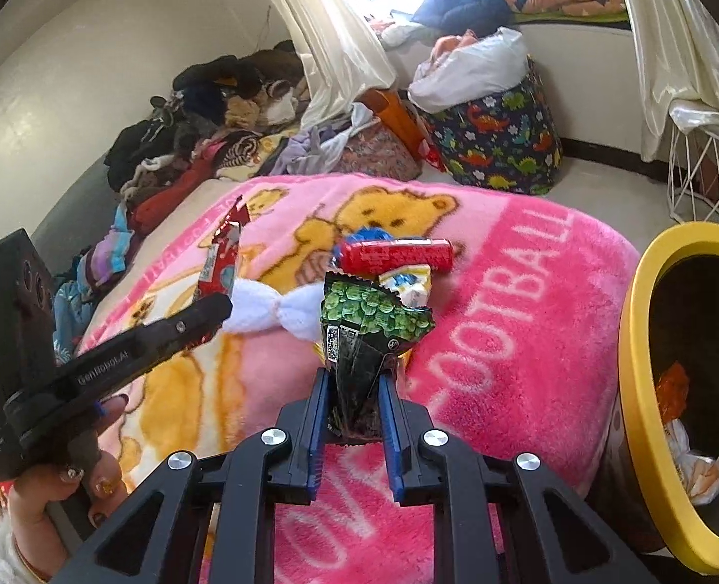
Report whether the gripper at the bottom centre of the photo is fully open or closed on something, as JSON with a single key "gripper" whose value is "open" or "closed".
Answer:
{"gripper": "closed"}
Along the viewing direction, how far away is the green-and-black wrapper seen at (369, 325) (centimeters)? No need to be exact. Spell it out.
Answer:
twelve centimetres
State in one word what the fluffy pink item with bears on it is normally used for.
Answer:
Warmth
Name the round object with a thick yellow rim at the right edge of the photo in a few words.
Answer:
A trash bin
Now determine: the spot at (372, 305) or the spot at (293, 268), which is farther from the camera?
Answer:
the spot at (293, 268)
